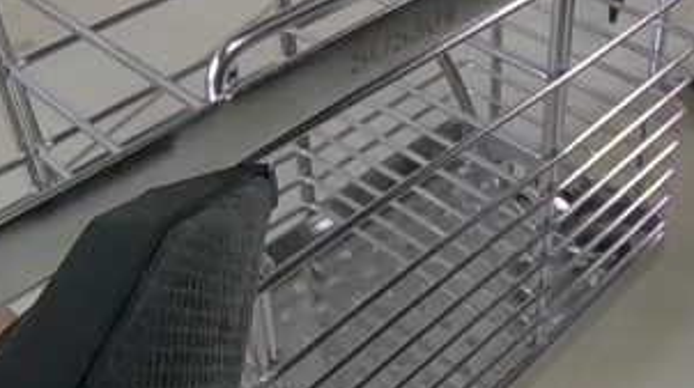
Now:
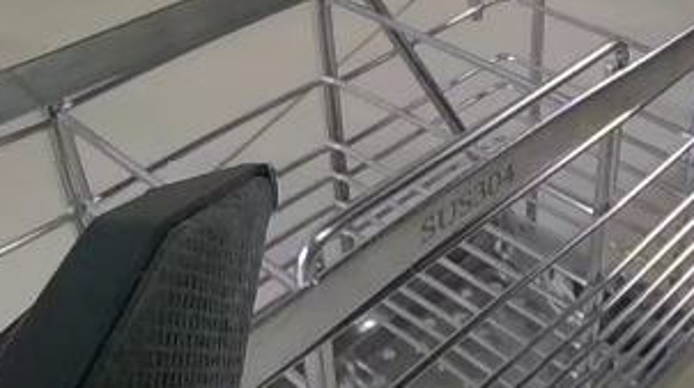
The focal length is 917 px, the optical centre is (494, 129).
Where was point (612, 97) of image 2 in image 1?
out of view
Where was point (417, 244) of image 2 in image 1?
[347, 74]
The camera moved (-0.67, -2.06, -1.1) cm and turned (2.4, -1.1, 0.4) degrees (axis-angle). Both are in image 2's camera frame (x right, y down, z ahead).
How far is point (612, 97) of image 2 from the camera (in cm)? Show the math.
Match in image 1: out of view, so can't triangulate
Depth by eye ≈ 18.6 cm
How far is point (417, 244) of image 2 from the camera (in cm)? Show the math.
Match in image 1: (347, 74)
Lens distortion: small
Corrected for the turn = (347, 74) rotated by (-2.4, 1.1, -0.4) degrees = (365, 114)
Parallax in y = 114 − 244 = -130 px
Pixels from centre = 114 − 129 = -15 px
Depth = (focal length × move down − pixels from centre × move ahead) / parallax = (917 × (-2.06) − (-15) × (-1.1)) / (-130) = (-1889.02 − 16.5) / (-130) = -1905.52 / (-130) = 14.7 cm
